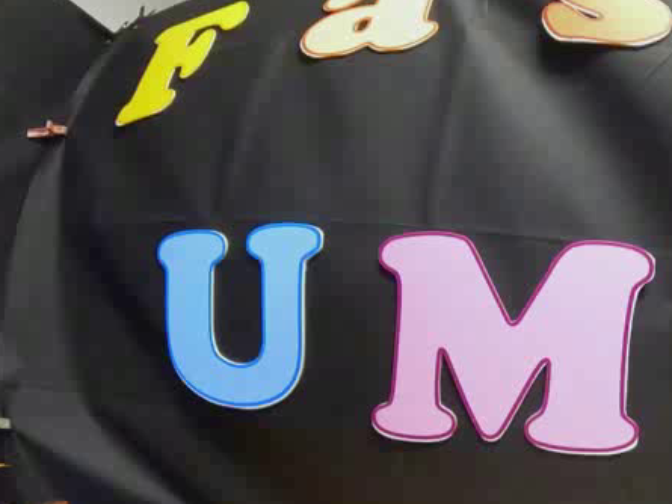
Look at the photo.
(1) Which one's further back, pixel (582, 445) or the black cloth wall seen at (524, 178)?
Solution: black cloth wall seen at (524, 178)
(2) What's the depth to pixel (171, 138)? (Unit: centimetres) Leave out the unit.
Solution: 86.9
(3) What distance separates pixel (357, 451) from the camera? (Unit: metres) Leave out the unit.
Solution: 0.650
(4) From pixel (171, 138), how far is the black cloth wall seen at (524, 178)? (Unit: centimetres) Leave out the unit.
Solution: 64.5
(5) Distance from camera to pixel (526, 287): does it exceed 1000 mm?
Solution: no
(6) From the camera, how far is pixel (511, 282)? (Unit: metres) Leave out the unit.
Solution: 0.567
